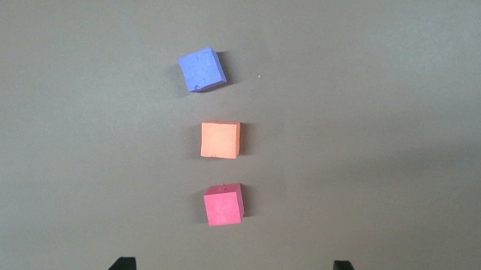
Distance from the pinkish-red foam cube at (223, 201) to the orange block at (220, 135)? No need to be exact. ~12 centimeters
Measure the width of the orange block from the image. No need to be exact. ~6 centimeters
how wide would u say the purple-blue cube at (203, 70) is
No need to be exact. ~6 centimeters
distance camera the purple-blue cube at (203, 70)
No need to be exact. ~56 centimeters
